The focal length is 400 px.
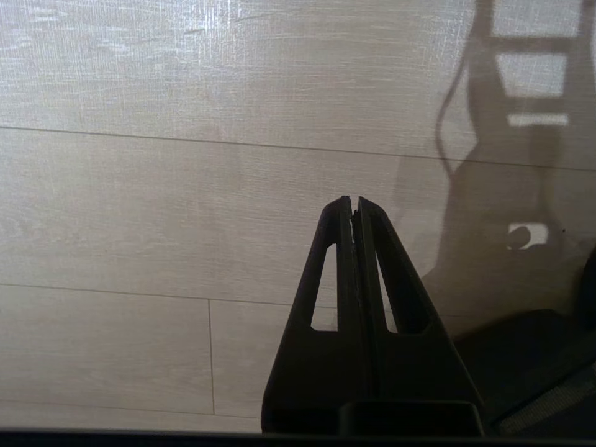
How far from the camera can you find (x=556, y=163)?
0.421 m

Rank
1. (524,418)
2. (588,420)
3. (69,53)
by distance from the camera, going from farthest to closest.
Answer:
(69,53)
(524,418)
(588,420)

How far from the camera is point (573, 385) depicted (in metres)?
0.284

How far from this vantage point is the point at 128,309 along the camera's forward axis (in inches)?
20.53

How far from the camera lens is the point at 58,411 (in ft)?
1.971

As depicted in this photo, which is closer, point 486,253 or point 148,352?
point 486,253

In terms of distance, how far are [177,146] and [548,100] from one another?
1.273 ft

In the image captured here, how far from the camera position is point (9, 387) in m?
0.590

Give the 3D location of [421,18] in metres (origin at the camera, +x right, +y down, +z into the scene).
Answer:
(0.118, -0.195, 0.378)

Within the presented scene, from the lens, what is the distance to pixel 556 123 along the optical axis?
40.6cm

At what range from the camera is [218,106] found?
420 mm

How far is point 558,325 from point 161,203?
48.8 centimetres

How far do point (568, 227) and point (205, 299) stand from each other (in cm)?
43.9

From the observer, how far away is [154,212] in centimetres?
46.9

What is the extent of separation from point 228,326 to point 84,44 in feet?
1.150

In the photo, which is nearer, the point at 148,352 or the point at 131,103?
the point at 131,103

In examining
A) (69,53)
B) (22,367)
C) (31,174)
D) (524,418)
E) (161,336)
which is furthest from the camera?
(22,367)

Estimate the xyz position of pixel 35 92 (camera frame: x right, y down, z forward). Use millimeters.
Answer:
(-269, -135, 427)

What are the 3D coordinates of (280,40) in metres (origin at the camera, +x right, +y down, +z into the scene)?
(-0.017, -0.178, 0.393)

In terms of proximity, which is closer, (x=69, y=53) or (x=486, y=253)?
(x=69, y=53)

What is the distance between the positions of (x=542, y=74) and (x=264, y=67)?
0.276 meters

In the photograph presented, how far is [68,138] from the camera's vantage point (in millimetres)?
443

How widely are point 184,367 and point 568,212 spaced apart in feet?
1.698
